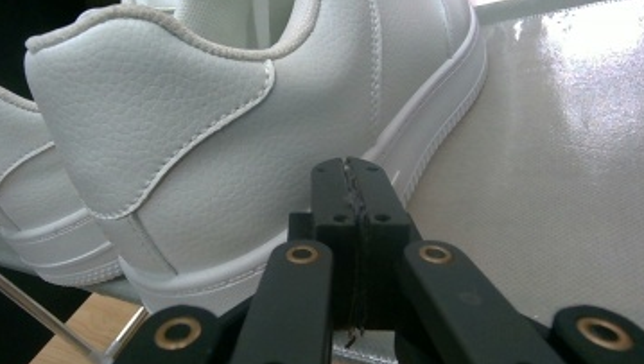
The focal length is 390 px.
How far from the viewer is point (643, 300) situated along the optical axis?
102mm

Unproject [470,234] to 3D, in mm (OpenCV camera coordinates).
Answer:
(52, 18, 139)

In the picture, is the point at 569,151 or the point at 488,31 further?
the point at 488,31

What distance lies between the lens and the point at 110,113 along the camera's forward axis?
8.6 centimetres

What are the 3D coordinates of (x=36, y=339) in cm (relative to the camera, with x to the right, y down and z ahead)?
(-81.2, 44.9, 109.5)

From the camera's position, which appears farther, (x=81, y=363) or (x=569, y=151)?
(x=81, y=363)

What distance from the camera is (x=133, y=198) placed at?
96 mm

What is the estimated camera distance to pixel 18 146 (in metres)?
0.146

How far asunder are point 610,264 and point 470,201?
0.159 feet

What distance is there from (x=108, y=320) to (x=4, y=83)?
0.888 metres

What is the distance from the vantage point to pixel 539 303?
98 millimetres

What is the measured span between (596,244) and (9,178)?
0.211 m

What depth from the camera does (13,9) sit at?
3.178 ft

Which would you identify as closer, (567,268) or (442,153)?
(567,268)

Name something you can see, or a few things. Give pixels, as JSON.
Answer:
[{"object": "glass shelf", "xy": [578, 178]}]

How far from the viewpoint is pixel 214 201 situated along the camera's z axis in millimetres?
99

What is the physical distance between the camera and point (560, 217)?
13.5 centimetres

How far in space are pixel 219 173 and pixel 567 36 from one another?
0.717ft
